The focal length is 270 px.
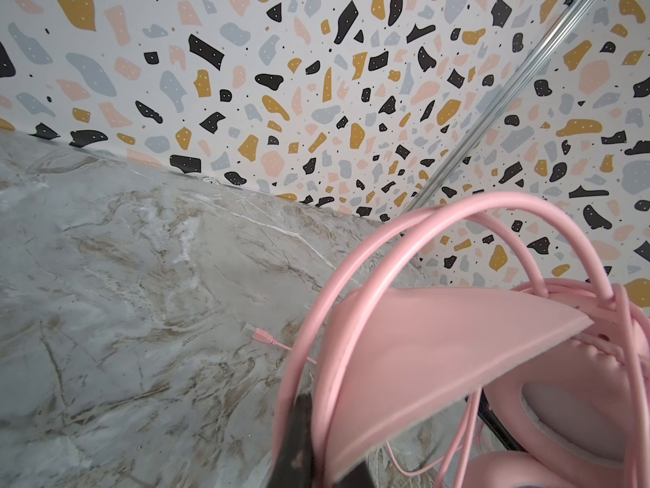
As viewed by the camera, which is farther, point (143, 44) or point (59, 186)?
point (143, 44)

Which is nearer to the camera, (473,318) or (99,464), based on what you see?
(473,318)

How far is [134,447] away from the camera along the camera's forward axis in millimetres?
242

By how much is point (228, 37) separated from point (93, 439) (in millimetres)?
517

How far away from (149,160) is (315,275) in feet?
1.235

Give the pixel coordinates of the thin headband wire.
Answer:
(322, 380)

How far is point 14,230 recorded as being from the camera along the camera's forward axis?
0.315 meters

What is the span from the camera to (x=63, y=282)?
12.02 inches

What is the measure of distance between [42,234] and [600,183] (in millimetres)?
968

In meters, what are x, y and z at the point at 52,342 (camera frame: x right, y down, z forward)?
(-0.267, 0.090, 0.265)

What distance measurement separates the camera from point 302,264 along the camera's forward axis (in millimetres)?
534

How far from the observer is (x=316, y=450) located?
0.221 feet

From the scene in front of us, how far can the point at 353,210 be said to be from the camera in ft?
2.731

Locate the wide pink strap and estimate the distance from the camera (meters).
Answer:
(426,338), 0.076 meters

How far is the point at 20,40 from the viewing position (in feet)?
1.214

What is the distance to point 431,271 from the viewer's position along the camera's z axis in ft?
2.808

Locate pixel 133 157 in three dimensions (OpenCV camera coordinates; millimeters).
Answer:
(-354, -147, 513)

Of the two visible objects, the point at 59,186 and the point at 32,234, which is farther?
the point at 59,186

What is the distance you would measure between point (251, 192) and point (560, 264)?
2.349ft
